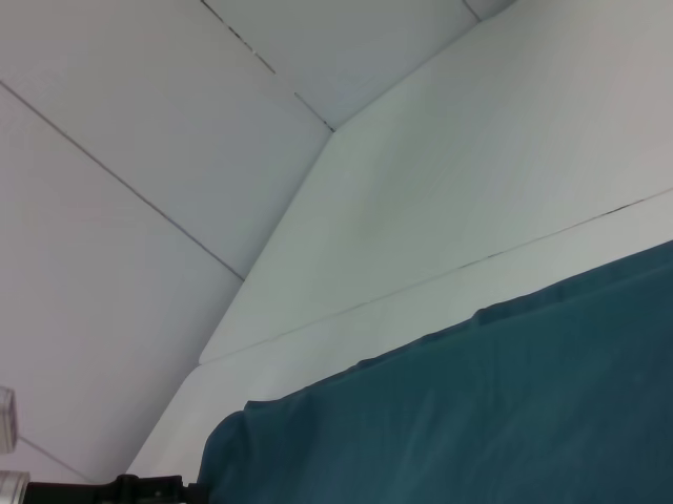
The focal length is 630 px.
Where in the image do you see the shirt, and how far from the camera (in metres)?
(473,419), 0.409 metres

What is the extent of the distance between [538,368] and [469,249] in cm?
20.2

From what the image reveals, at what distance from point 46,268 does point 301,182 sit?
1.590 feet

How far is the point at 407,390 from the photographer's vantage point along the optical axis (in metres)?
0.483

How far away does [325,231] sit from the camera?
93.4 centimetres

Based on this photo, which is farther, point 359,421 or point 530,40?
point 530,40

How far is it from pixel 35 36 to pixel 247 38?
1.225ft

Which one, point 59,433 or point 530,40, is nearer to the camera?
point 530,40

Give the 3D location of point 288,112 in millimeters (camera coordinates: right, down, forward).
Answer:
(-107, -281, 1259)

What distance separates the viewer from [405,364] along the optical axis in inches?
20.07

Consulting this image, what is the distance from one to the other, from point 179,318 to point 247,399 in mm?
351

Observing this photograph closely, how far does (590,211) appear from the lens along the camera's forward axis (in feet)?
1.575

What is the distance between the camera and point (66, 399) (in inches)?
36.72

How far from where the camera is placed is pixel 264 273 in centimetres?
102.8

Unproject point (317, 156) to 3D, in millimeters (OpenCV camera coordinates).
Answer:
(-51, -196, 1274)

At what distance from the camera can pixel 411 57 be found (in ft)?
3.648

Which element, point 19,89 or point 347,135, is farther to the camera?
point 347,135

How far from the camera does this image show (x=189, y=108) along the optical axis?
1.140 meters

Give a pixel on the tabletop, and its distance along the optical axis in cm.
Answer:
(452, 190), 69.1 cm
